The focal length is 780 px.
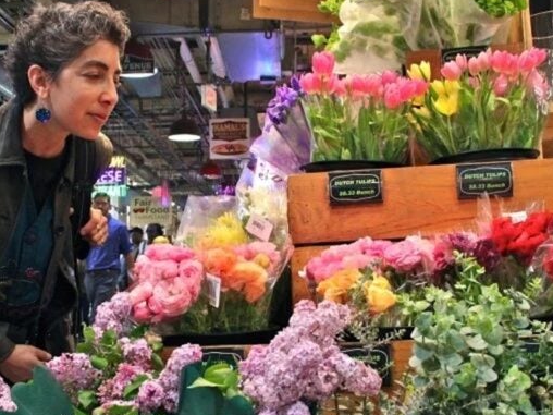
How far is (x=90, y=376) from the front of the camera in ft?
3.29

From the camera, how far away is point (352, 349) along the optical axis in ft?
3.63

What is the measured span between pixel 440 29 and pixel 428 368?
1334mm

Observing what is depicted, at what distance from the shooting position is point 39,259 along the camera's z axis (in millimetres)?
1753

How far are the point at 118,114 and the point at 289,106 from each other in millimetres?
13331

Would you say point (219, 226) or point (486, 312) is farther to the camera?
point (219, 226)

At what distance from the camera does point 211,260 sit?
1.41 meters

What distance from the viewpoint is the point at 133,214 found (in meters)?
19.3

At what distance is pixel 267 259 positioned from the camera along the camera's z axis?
1457 mm

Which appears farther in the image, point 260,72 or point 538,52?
point 260,72

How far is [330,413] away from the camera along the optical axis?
0.96 metres

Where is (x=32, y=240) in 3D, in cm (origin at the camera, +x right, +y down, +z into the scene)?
(-55, 7, 173)

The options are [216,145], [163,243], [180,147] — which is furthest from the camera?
[180,147]

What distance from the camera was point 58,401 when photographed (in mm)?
905

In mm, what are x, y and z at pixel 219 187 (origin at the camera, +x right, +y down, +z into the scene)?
(-1692, -579, 23025)

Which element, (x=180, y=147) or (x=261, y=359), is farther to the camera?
(x=180, y=147)

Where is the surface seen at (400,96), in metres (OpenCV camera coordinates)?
(0.25, -0.23, 1.62)

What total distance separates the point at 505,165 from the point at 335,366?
90cm

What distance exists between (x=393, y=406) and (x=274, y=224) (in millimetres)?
771

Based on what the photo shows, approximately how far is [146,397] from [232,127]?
1093 centimetres

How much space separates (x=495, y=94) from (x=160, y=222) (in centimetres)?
1743

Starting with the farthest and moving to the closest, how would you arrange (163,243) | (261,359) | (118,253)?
(118,253) > (163,243) > (261,359)

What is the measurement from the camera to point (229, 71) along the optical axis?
11645 millimetres
